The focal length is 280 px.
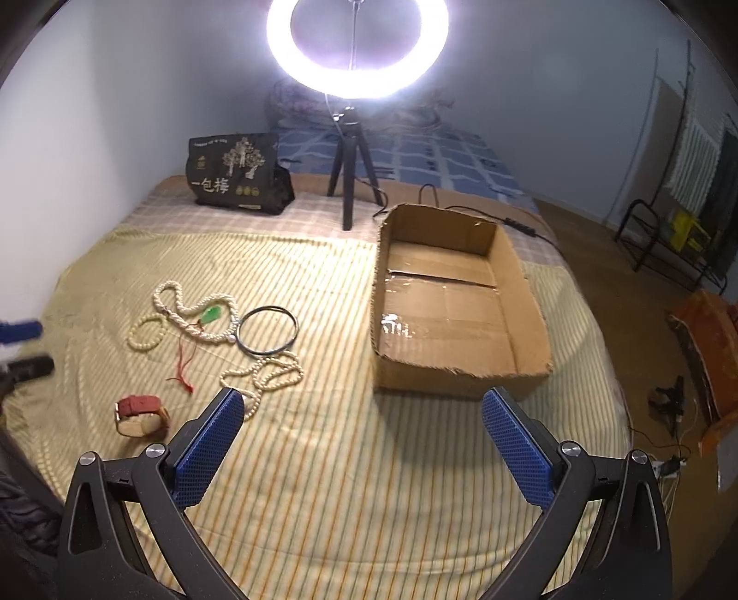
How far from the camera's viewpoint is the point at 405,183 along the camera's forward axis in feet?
2.083

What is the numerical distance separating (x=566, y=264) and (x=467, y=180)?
1.283 ft

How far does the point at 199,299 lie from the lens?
0.326 metres

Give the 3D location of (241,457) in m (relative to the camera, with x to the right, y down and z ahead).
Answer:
(-0.106, 0.132, 0.207)

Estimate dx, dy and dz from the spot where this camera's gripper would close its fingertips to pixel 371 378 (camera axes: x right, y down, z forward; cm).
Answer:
(0.7, 3.3, 14.0)

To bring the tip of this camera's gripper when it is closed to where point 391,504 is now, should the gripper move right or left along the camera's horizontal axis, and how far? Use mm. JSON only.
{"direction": "right", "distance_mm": 22}

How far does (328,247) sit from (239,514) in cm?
34.9

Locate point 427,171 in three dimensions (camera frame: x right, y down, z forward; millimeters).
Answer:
(180, -378, 717)

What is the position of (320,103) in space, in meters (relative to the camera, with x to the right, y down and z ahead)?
(-0.173, -0.829, 0.936)

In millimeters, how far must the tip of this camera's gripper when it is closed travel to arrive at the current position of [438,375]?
101

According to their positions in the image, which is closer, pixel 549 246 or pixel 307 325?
pixel 307 325

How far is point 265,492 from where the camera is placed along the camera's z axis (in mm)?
190

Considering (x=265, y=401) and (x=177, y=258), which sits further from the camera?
(x=177, y=258)

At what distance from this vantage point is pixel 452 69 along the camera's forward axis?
1067mm

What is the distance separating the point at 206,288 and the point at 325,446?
25.7 centimetres

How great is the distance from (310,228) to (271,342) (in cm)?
22.2

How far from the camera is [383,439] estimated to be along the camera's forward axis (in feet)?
0.751

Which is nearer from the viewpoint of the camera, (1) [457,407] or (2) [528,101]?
(1) [457,407]

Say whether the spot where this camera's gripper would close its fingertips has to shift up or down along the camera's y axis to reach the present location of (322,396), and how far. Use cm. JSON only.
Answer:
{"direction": "down", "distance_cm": 4.7}

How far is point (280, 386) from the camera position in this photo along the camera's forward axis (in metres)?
0.256

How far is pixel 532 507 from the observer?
0.176 meters

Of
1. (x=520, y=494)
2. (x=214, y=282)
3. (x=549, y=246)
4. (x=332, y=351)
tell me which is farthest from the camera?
(x=549, y=246)

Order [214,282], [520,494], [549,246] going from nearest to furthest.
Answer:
1. [520,494]
2. [214,282]
3. [549,246]

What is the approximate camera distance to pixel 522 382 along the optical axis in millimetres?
211

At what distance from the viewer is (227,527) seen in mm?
161

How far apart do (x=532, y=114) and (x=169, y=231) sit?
1.795 m

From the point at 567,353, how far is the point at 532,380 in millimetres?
141
